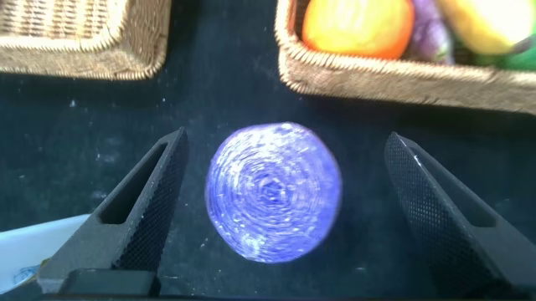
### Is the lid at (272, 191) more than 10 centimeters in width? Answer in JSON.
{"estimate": false}

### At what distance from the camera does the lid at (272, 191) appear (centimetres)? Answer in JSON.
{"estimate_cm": 12.0}

